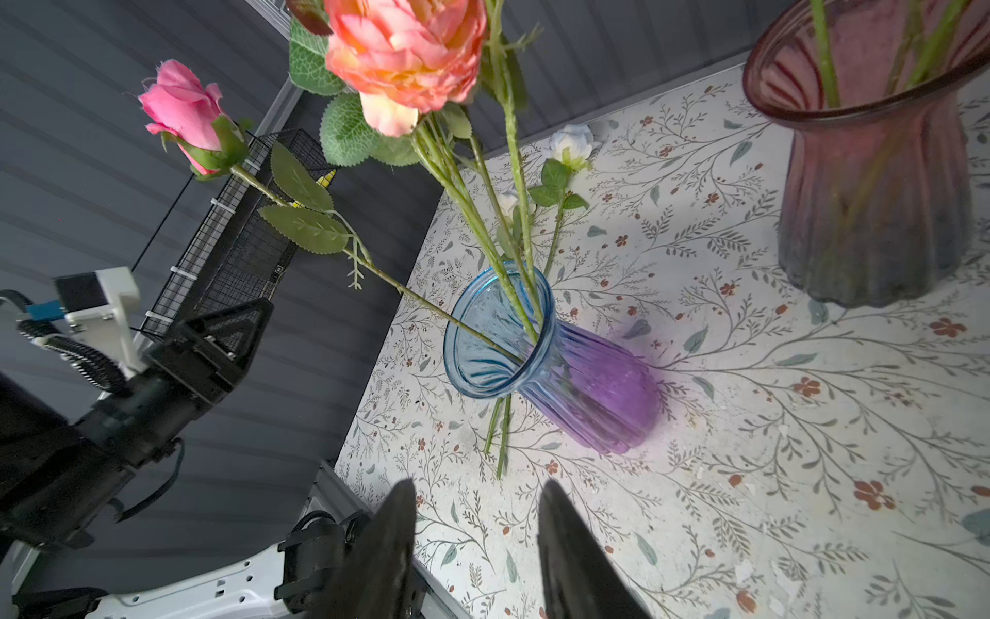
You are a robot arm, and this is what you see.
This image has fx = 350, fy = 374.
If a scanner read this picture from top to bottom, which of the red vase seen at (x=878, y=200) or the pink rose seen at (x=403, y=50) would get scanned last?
The red vase

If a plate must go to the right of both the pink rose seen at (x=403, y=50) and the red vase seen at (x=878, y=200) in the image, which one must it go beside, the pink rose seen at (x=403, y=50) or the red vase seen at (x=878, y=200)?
The red vase

